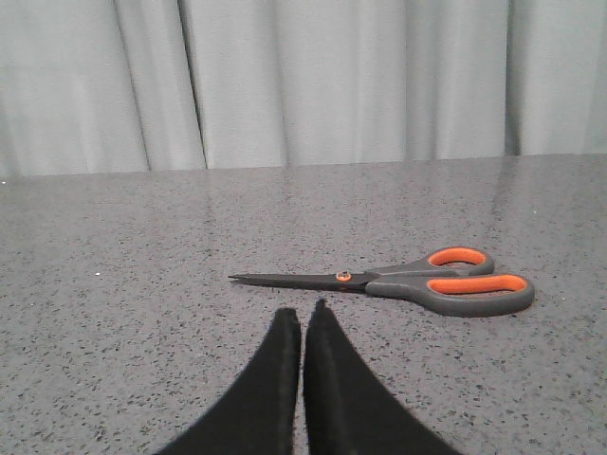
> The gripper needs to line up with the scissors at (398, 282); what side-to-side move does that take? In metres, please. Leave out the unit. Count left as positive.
-0.065
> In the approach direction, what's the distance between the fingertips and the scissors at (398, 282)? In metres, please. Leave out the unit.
0.174
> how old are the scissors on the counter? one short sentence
I can't tell their age from a photo.
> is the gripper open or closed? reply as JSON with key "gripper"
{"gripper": "closed"}
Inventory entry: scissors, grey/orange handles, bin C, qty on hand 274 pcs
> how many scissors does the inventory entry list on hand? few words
274 pcs
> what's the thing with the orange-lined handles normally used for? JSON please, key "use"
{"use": "cutting paper, fabric and similar thin materials"}
